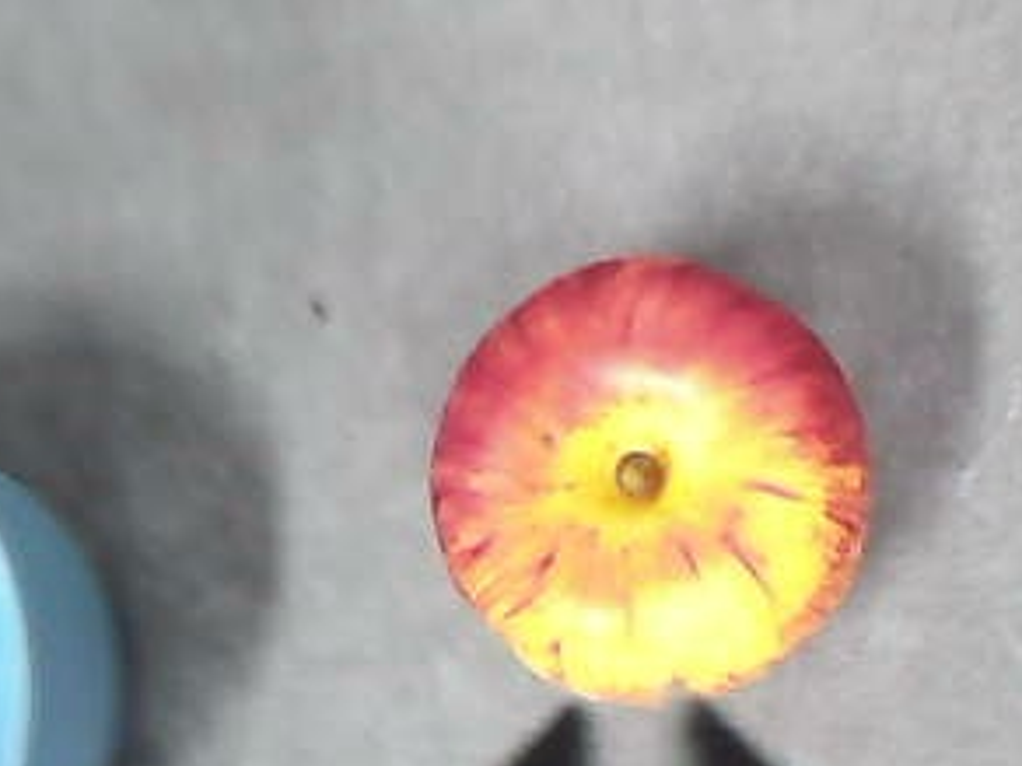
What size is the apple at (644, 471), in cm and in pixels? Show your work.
Physical span: about 7.1 cm
Edge pixels: (503, 318), (800, 639)
Span in the image = sqrt((800 - 503)^2 + (639 - 318)^2) = 437 px
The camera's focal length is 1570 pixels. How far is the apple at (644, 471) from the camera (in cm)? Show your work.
Distance from the camera = focal length * physical span / span in the image = 1570 * 7.1 / 437 = 25.5 cm
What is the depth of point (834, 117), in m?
0.308
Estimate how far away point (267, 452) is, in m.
0.348
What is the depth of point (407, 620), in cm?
33.0
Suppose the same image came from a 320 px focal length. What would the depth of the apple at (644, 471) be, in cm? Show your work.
Distance from the camera = focal length * physical span / span in the image = 320 * 7.1 / 437 = 5.2 cm
